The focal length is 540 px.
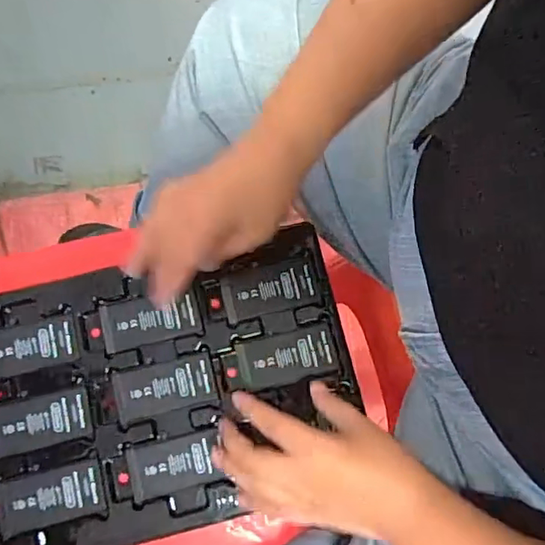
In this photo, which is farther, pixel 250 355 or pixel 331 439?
pixel 250 355

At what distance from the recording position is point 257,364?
1.527ft

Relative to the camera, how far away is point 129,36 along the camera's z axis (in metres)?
1.113

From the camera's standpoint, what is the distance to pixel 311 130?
1.103 ft

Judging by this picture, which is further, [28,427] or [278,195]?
[28,427]

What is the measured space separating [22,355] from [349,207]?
31.0 cm

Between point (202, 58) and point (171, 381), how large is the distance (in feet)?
0.993

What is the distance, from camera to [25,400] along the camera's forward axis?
0.454 meters

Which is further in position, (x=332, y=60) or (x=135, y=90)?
(x=135, y=90)

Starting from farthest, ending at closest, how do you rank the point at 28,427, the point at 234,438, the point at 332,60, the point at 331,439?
the point at 28,427
the point at 234,438
the point at 331,439
the point at 332,60

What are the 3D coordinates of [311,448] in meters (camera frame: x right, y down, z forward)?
(0.026, 0.119, 0.367)

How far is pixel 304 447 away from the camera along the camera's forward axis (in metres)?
0.369

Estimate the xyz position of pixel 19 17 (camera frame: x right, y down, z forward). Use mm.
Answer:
(-509, -513, 1086)

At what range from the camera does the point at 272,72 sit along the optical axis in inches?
19.51

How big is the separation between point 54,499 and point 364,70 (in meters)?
0.400

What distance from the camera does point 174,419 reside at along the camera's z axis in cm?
45.7

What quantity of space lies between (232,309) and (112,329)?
10.5cm

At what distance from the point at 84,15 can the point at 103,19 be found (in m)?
0.039

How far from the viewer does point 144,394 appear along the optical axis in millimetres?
459

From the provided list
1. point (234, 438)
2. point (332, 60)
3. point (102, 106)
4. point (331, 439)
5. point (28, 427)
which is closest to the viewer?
point (332, 60)

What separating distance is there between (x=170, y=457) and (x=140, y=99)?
80.6 centimetres

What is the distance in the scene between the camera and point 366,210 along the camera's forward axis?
0.472 meters

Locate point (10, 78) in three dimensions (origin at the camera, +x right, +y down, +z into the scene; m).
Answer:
(-0.519, -0.382, 1.065)
